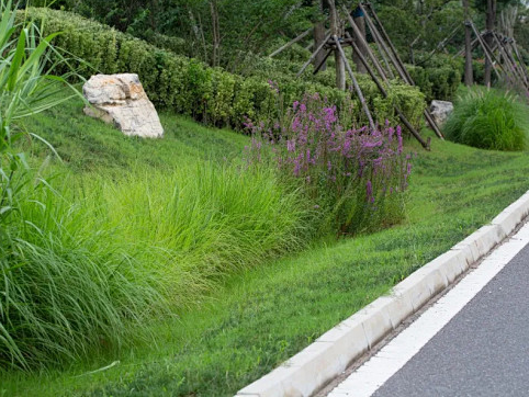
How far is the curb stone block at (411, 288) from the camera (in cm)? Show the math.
Edge pixels: (397, 299), (423, 277)
Physical size ~ 23.3 cm
Size in pixels = sqrt((423 - 397)**2 + (299 - 277)**2) = 34 px
Focal length ~ 960 px
Depth = focal length * physical size / size in pixels = 960 * 23.3 / 34 = 657.9 cm
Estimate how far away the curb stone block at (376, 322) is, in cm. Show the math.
Edge pixels: (385, 297), (370, 347)
Physical size ~ 31.8 cm
Size in pixels = sqrt((385 - 370)**2 + (347 - 297)**2) = 52 px
Depth = focal length * physical size / size in pixels = 960 * 31.8 / 52 = 587.1 cm
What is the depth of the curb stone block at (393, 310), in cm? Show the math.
Edge pixels: (383, 296), (396, 327)
Physical size ~ 21.8 cm
Size in pixels = sqrt((396 - 383)**2 + (327 - 296)**2) = 34 px
Depth = focal length * physical size / size in pixels = 960 * 21.8 / 34 = 615.5 cm
